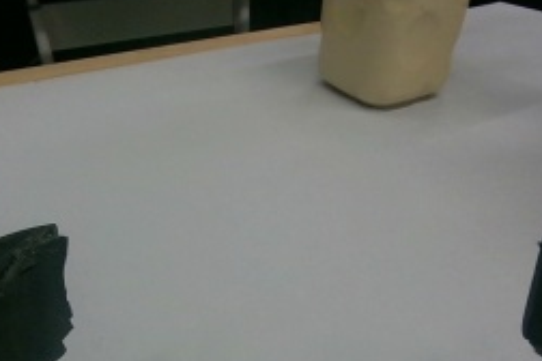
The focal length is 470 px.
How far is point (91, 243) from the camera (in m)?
0.224
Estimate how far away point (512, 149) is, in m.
0.305
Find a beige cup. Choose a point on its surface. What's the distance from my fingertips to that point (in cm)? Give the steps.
Where the fingertips would meet: at (291, 259), depth ≈ 11.4 cm
Beige cup: at (392, 9), depth ≈ 30.1 cm
Ahead = object depth - fingertip depth = 30.1 - 11.4 = 18.7 cm
Right of the fingertips ≈ 8.2 cm
Down from the fingertips ≈ -15.0 cm
Total distance = sqrt(ahead^2 + right^2 + down^2) = sqrt(18.7^2 + 8.2^2 + (-15.0)^2) = 25.3 cm
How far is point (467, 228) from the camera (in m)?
0.238
